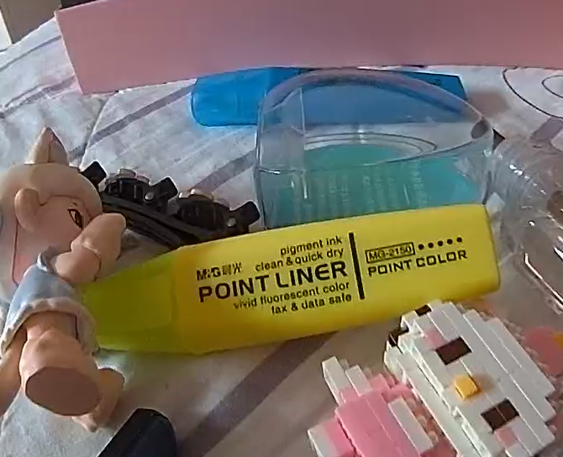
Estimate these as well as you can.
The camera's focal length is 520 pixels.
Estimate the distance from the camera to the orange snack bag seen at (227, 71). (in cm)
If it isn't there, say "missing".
missing
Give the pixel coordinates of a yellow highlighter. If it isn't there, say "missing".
(297, 283)
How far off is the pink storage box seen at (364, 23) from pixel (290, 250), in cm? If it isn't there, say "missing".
~13cm.
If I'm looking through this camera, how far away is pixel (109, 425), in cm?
~11cm.
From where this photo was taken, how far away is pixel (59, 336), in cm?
~10cm.
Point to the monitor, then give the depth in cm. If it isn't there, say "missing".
missing
